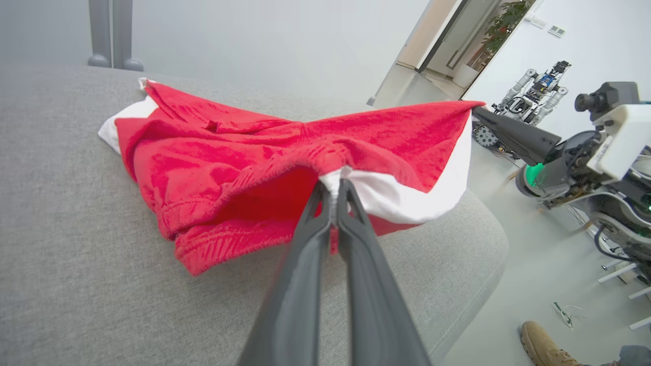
camera depth of pixel (204, 228) (mm) ... 154
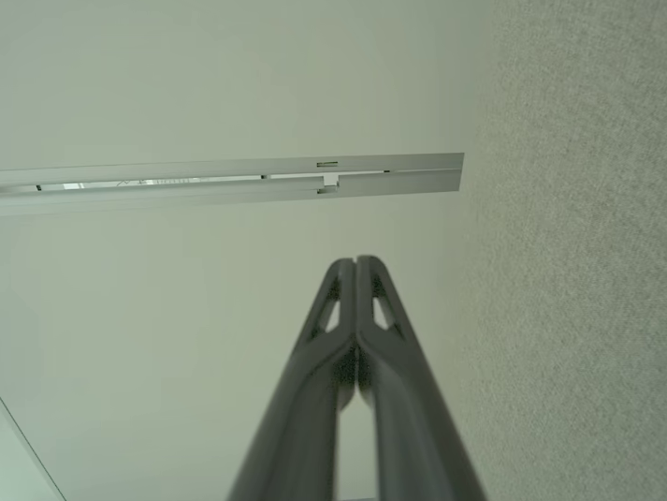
camera depth of pixel (196, 0) (mm) ... 629
